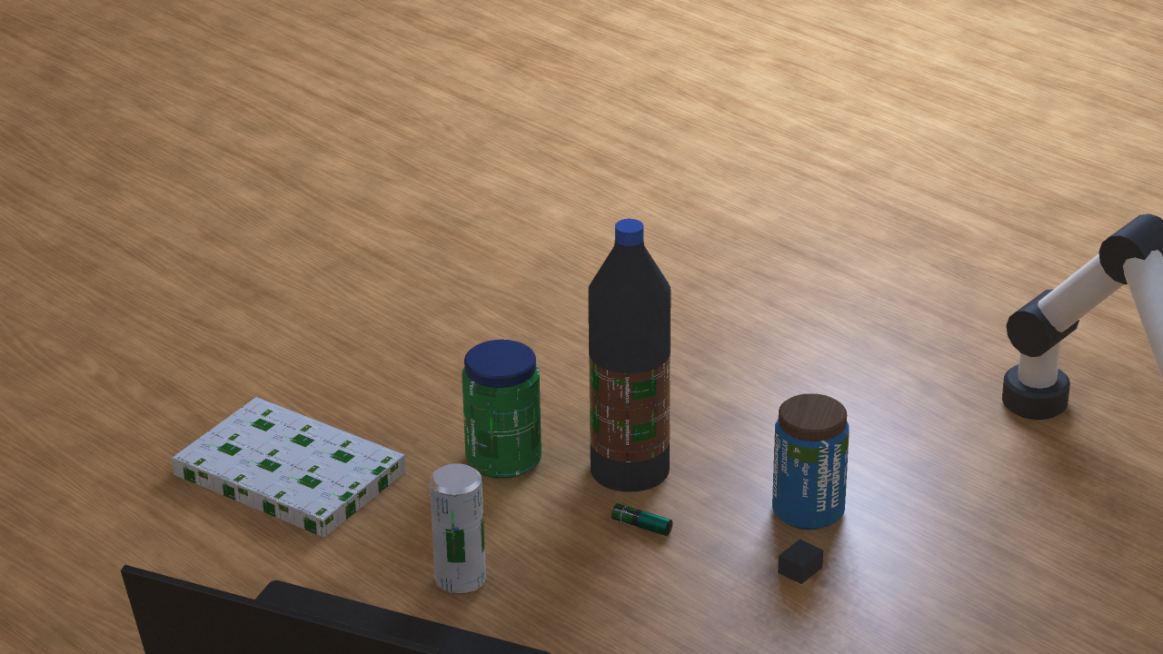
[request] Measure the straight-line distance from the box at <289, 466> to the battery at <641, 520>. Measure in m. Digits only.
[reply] 0.40
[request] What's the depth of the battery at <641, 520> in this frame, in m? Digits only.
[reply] 2.63
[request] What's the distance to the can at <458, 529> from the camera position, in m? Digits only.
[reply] 2.50
